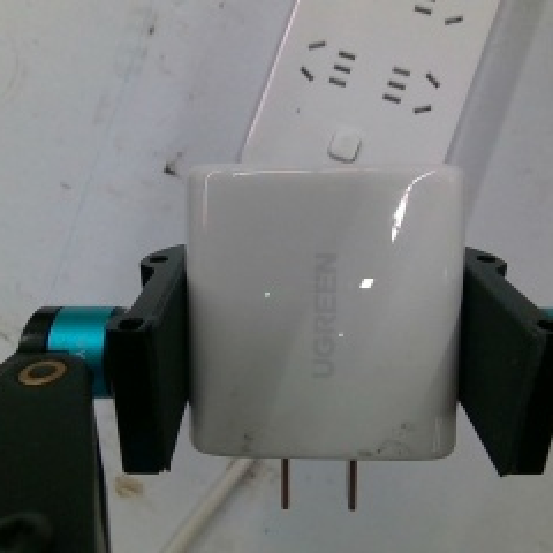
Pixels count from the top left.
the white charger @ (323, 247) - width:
50 millimeters
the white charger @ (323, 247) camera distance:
92 millimeters
